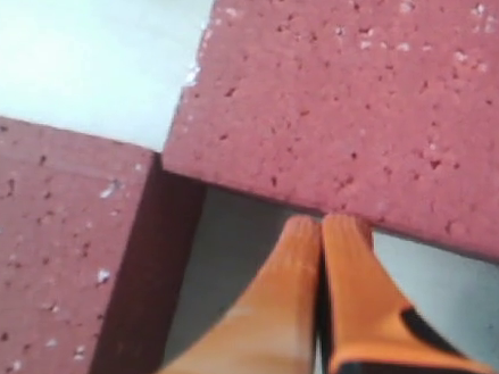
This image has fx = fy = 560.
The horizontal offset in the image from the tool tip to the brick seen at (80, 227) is 54 millimetres to the left.
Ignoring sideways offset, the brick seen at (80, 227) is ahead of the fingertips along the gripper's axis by 7 millimetres.
